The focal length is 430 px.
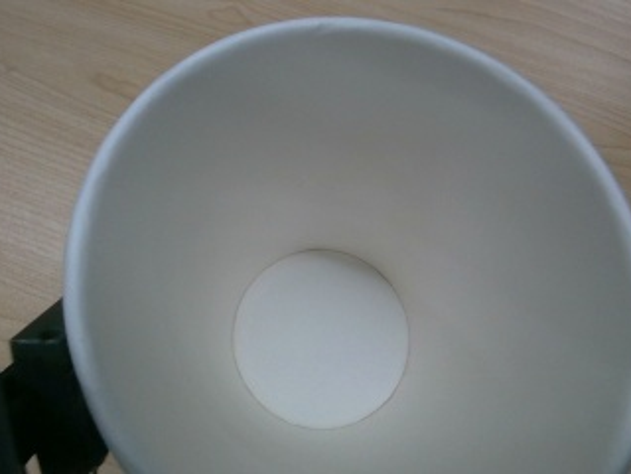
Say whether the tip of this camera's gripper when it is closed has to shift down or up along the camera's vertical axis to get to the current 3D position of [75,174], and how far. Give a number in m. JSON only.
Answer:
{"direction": "up", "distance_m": 0.031}

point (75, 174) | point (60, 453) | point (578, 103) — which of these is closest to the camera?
point (60, 453)

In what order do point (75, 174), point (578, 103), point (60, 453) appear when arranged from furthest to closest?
point (578, 103)
point (75, 174)
point (60, 453)

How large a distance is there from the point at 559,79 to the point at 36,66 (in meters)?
0.236

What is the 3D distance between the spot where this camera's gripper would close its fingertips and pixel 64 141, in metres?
0.133

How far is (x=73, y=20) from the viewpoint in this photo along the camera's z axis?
0.196 meters

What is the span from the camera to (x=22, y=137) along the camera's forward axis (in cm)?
17.2

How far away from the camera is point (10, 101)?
178 mm

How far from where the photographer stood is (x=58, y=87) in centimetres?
18.2

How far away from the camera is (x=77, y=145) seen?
0.563 ft

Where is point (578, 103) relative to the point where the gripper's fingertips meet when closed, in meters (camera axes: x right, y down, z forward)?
(0.112, -0.068, 0.083)

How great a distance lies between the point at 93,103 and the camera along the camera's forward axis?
0.179m

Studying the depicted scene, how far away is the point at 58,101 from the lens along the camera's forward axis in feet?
0.587

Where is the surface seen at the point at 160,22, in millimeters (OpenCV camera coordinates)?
(-72, -100, 198)

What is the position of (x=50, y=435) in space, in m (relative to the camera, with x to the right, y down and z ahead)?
(-0.038, 0.028, 0.061)

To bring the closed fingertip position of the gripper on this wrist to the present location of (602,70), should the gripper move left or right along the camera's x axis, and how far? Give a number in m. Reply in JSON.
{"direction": "right", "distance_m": 0.129}

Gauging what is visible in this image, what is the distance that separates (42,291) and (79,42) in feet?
0.377

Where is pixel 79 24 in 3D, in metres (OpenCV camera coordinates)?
(-0.108, -0.097, 0.195)

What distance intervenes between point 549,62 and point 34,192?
0.764 ft

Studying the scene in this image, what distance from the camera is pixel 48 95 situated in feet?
0.590

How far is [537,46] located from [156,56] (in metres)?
0.180

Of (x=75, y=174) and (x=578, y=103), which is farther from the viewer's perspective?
(x=578, y=103)

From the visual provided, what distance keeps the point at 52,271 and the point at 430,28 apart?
0.643 feet

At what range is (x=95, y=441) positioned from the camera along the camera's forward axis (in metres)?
0.063
